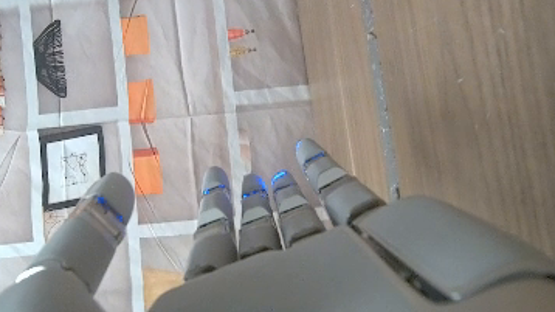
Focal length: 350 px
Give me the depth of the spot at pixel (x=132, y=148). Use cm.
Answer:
Roughly 49.0 cm.
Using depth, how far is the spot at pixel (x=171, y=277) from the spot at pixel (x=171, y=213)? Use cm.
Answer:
Approximately 8.3 cm.
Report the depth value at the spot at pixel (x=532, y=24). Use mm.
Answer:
I'd estimate 129 mm.
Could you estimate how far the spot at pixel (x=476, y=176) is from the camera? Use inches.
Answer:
Somewhere near 6.6 in.
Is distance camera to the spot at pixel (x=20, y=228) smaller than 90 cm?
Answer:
yes
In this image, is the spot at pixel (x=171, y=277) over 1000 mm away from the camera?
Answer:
no
